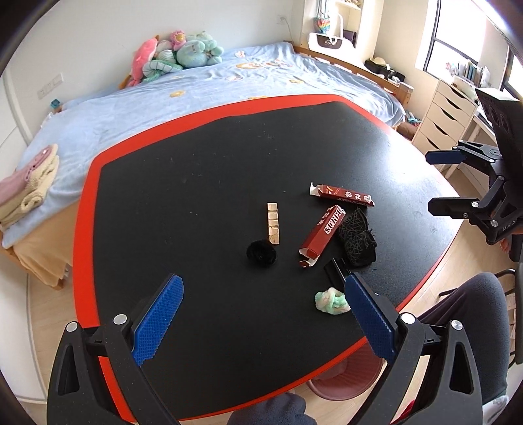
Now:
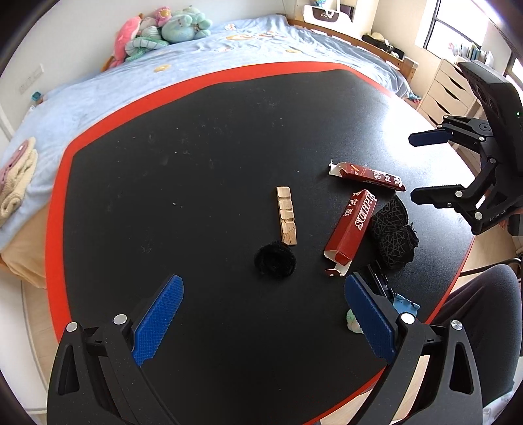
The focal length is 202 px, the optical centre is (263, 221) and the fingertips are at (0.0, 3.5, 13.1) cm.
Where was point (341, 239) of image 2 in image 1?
[312, 240]
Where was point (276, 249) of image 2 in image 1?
[263, 244]
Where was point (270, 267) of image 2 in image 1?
[257, 256]
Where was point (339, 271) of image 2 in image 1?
[308, 263]
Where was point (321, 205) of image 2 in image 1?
[301, 216]
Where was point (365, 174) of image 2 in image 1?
[338, 193]
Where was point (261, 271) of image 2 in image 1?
[250, 259]
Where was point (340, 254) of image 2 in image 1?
[310, 250]
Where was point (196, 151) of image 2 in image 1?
[208, 174]
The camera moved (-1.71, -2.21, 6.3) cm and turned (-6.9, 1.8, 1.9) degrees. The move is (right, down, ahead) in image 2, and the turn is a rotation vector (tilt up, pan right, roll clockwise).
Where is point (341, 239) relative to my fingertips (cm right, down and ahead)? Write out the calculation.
Same point in image 1: (312, 240)
Lens distortion: too large to triangulate
Estimated depth ≈ 15.6 cm
Right of the camera ≈ 6.3 cm
Down from the camera ≈ 1.5 cm
Offset = (right, down, depth) - fingertips = (6.3, 1.5, 15.6) - (0.0, 3.5, 13.1) = (6.3, -2.0, 2.5) cm
Between the fingers? no
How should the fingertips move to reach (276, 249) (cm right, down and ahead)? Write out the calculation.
Same point in image 1: (263, 244)
Lens distortion: small
Corrected for the turn = (263, 244) rotated by (6.9, -1.8, -1.9) degrees = (257, 220)
Shift in y = 220 - 249 = -29 px
Pixels from centre = 220 - 221 = -1 px
Depth = (focal length × move down - pixels from centre × move ahead) / shift = (202 × (-2.21) - (-1) × 6.3) / (-29) = (-446.42 - (-6.3)) / (-29) = -440.12 / (-29) = 15.2 cm
Right of the camera = (x - centre x) × depth / focal length = (276 - 263) × 15.2 / 202 = 1.0 cm
Down from the camera = (y - centre y) × depth / focal length = (249 - 221) × 15.2 / 202 = 2.1 cm
Offset = (right, down, depth) - fingertips = (1.0, 2.1, 15.2) - (0.0, 3.5, 13.1) = (1.0, -1.4, 2.1) cm
Between the fingers? no
